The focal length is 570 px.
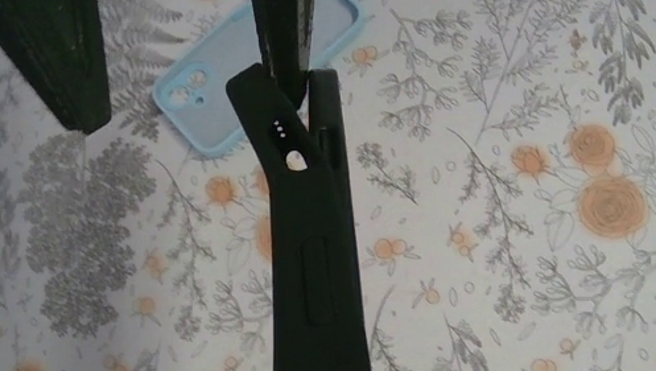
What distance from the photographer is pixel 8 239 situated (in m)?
0.407

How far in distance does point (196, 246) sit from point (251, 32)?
16.2 centimetres

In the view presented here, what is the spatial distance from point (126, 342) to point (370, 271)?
169mm

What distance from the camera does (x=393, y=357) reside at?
342 mm

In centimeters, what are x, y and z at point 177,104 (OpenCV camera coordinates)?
(-11.0, -5.8, 41.9)

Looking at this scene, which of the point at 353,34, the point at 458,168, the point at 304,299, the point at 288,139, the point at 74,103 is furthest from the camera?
the point at 353,34

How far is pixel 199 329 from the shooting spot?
36.5 cm

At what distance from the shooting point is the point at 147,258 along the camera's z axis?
0.386 meters

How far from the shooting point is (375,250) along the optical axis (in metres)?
0.364

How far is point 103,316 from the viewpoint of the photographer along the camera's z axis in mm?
378

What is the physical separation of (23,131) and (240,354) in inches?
9.62

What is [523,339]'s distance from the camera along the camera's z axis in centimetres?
33.4

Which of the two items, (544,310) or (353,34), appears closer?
(544,310)

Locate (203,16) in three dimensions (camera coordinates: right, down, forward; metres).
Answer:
(-0.094, -0.127, 0.440)

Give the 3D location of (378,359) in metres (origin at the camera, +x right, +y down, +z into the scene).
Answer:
(0.030, 0.106, 0.342)

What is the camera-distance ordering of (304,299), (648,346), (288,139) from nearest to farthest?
(304,299), (288,139), (648,346)

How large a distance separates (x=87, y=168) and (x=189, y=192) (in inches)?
3.27

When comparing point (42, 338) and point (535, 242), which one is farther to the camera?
point (42, 338)

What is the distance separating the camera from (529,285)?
343mm

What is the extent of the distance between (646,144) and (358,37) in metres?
0.200

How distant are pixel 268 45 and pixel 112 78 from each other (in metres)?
0.342

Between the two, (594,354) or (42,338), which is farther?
(42,338)

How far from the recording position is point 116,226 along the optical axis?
39.7cm
